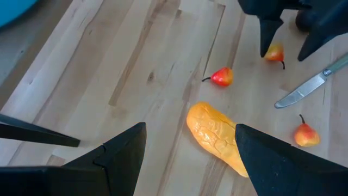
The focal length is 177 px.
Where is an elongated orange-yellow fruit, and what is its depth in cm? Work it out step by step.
Pixel: (218, 138)
Edge pixels: (211, 153), (233, 122)
Size in the image = sqrt((233 - 211)^2 + (153 - 122)^2) = 38 px
Physical size ≈ 5.1 cm
Depth = focal length * physical size / size in the image = 177 * 5.1 / 38 = 23.8 cm
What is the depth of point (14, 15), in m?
0.134
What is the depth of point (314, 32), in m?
0.272
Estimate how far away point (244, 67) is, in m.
0.311
